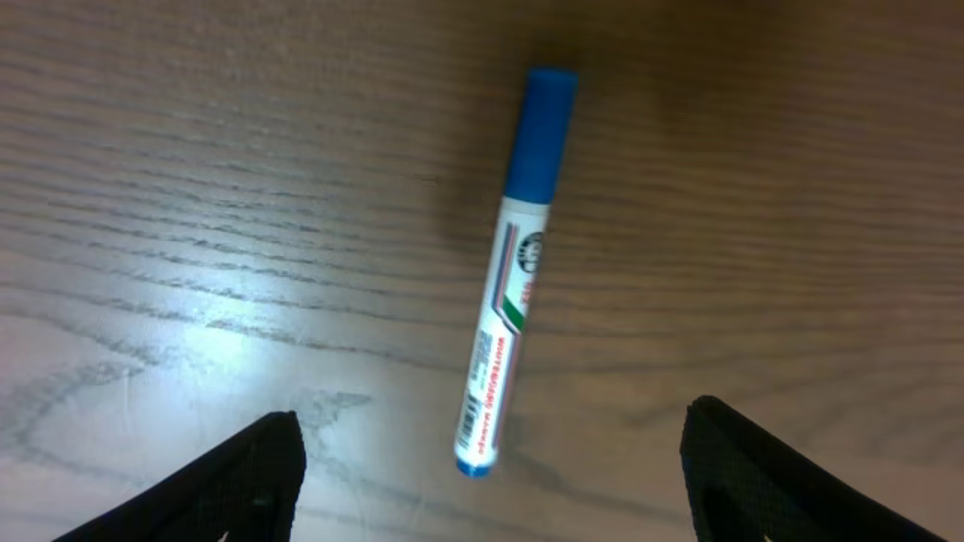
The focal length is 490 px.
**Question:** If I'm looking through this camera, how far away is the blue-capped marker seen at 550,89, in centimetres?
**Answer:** 14.0 cm

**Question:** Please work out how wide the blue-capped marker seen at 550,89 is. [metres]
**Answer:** 0.014 m

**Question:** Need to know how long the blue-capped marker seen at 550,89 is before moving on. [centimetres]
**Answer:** 13.6 cm

